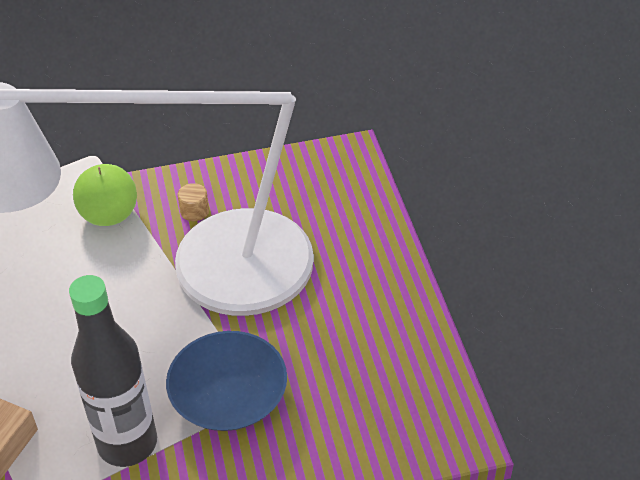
Q1. Quick one: depth of the bowl located at x=226, y=380, in meters? Use a full sentence.
A1. Along the camera's viewing axis, the bowl located at x=226, y=380 is 1.125 metres out.

Q2. i need the depth for the bottle located at x=110, y=378
Use meters. Use a full sentence.
A2. The distance between the lens and the bottle located at x=110, y=378 is 0.961 metres.

Q3. Which is farther from the spot the photo was taken from, the spot at pixel x=349, y=376 or the spot at pixel x=365, y=112? Use a full sentence.
A3. Of the spot at pixel x=349, y=376 and the spot at pixel x=365, y=112, the one farther from the camera is the spot at pixel x=365, y=112.

Q4. Find the distance between the cylinder located at x=193, y=202 and the camera. Use meters. Use a full sentence.
A4. Measured from the camera, the cylinder located at x=193, y=202 is 1.264 metres away.

Q5. Check which of the spot at pixel x=234, y=349 and the spot at pixel x=523, y=96 is farther from the camera. Use a full sentence.
A5. From the camera's viewpoint, the farther of the spot at pixel x=234, y=349 and the spot at pixel x=523, y=96 is the spot at pixel x=523, y=96.

Q6. distance from camera to the spot at pixel x=203, y=390, in meters? Use a full sentence.
A6. Seen from the camera, the spot at pixel x=203, y=390 lies at a depth of 1.117 metres.

